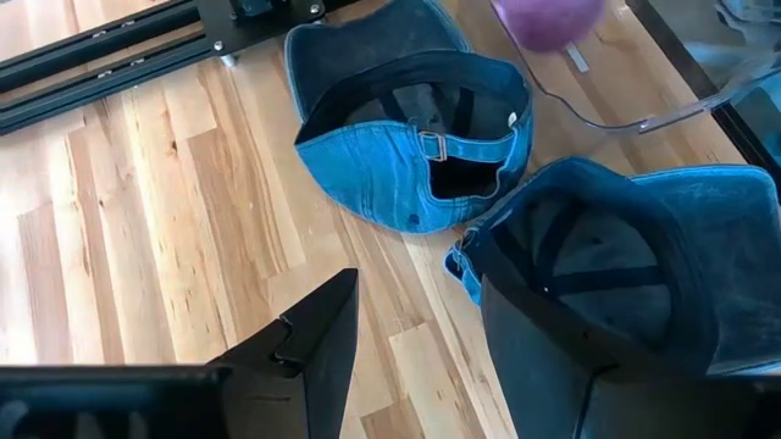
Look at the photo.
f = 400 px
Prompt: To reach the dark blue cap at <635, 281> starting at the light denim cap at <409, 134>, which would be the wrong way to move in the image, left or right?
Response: Left

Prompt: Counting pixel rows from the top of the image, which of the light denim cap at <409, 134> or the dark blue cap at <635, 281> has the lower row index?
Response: The light denim cap

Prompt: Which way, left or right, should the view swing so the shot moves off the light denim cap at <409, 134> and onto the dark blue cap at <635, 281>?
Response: Right

